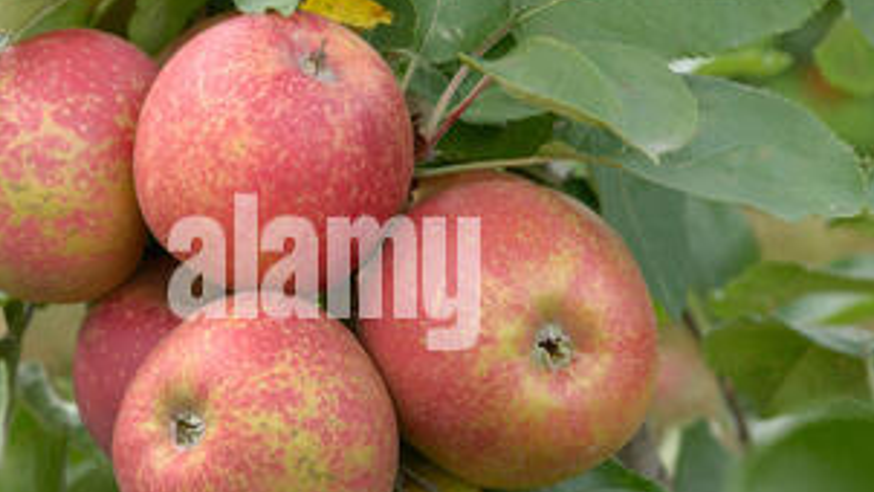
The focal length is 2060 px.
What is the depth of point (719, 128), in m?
0.472
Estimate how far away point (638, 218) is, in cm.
56.4
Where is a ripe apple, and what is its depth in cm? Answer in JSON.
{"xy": [522, 342], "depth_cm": 46.7}
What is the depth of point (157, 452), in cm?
46.0
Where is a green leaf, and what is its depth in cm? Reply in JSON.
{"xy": [745, 154], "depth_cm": 46.6}
